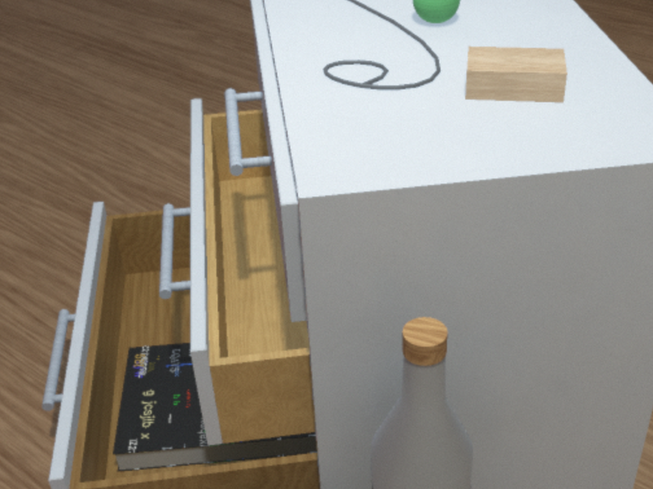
Out of the block near x=516, y=74 and point x=226, y=459, the one further from the camera is point x=226, y=459.
The direct distance between the bottle near x=421, y=478 and the block near x=516, y=74 works out to 12 inches.
Point x=103, y=439 is at a depth of 35 inches.
The distance from the camera to the bottle near x=421, y=478 is 25 inches.
